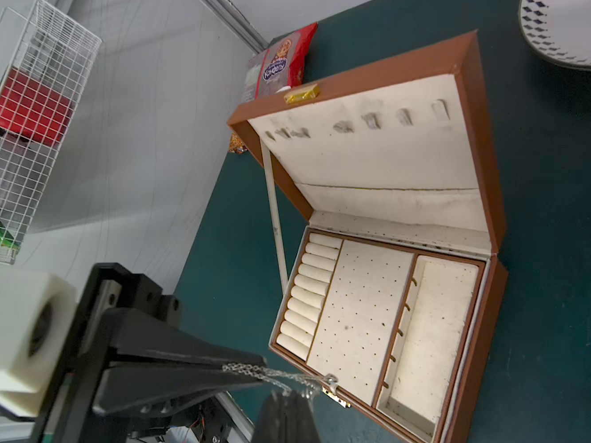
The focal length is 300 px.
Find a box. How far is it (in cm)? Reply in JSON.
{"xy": [381, 150], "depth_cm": 25.2}
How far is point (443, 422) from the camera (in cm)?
24.9
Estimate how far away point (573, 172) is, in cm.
29.0
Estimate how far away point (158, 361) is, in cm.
15.6
